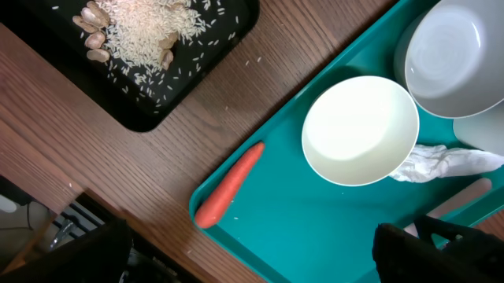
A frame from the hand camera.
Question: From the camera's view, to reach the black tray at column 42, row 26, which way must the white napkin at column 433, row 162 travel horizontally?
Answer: Left.

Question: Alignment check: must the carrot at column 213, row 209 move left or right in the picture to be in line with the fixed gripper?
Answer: Right.

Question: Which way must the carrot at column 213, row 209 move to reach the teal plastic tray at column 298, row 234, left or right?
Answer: Right.

